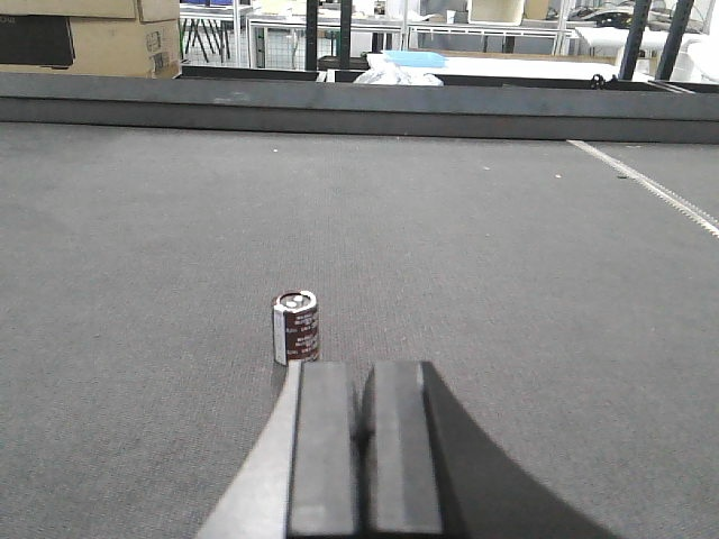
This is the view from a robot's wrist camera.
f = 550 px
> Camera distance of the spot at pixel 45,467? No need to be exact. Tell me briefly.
I'd estimate 280 mm.
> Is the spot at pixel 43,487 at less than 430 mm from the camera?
Yep
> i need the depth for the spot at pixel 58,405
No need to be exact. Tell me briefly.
Somewhere near 320 mm.
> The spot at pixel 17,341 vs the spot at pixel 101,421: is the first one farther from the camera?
Yep
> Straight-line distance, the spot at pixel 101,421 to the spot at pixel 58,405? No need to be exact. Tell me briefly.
31 mm or so.
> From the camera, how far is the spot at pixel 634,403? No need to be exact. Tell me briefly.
Looks like 340 mm.
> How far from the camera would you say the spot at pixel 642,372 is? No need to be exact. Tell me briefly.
Depth: 369 mm.
